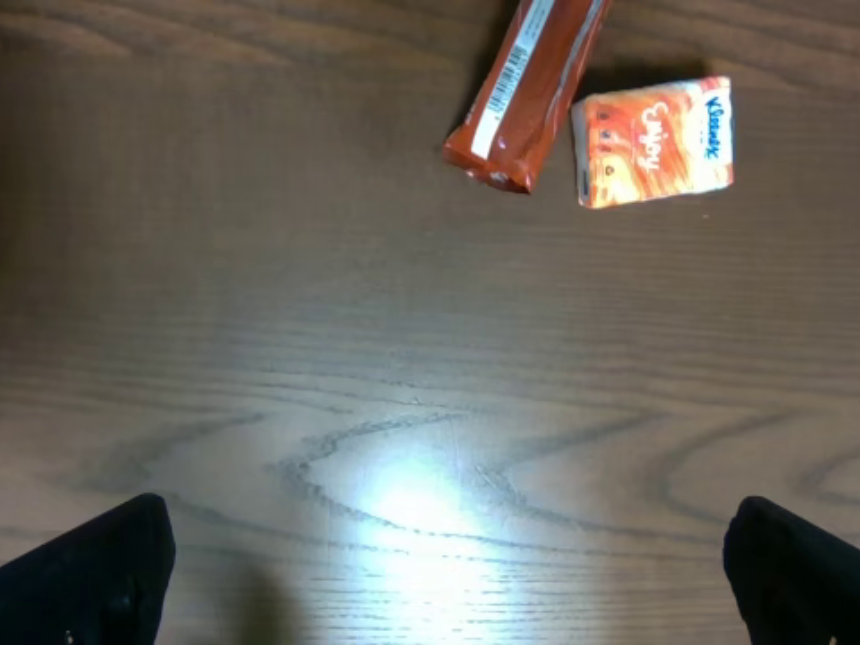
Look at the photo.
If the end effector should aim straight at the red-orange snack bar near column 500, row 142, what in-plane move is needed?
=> Needs 2.6 cm to the right and 2.7 cm up to point at the red-orange snack bar near column 500, row 142.
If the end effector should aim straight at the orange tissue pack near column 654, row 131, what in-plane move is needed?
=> Needs 9.9 cm to the right and 3.3 cm up to point at the orange tissue pack near column 654, row 131.
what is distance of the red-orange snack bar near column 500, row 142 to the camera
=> 28.3 cm.
